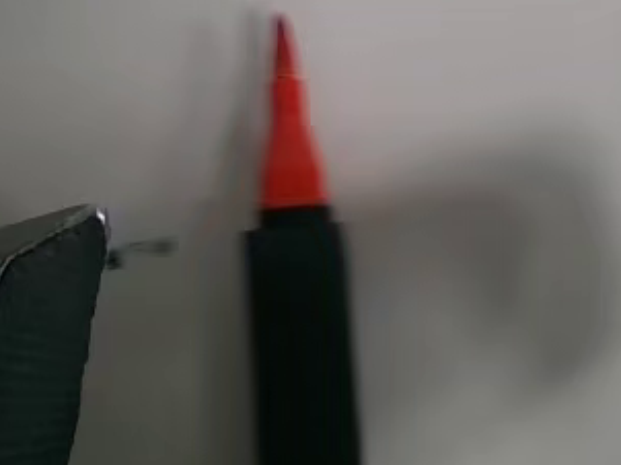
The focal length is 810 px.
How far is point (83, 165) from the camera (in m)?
0.11
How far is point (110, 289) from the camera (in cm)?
11.0
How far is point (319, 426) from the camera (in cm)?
10.7
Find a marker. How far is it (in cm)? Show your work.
Pixel: (307, 383)
Edge pixels: (251, 340), (349, 331)
Size in pixels = √((349 - 251)² + (340 - 331)²) = 98 px
Real size ≈ 1.3 cm
Depth = focal length × real size / size in pixels = 810 × 1.3 / 98 = 10.7 cm
